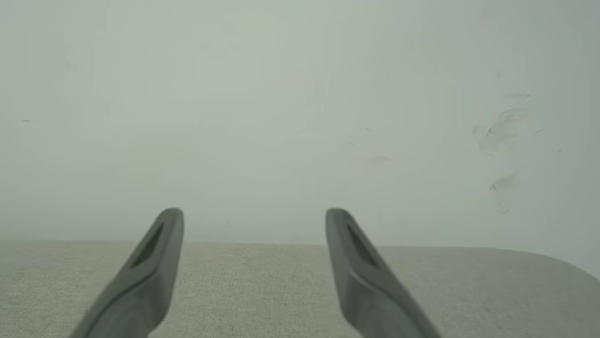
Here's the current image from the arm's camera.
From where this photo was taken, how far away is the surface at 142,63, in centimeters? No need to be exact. 60 cm.
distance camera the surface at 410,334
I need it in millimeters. 68 mm.
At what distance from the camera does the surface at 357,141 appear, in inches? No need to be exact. 25 in.
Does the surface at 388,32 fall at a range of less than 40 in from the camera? Yes.
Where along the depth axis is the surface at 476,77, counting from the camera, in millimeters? 610 mm.
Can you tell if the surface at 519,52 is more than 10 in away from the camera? Yes.
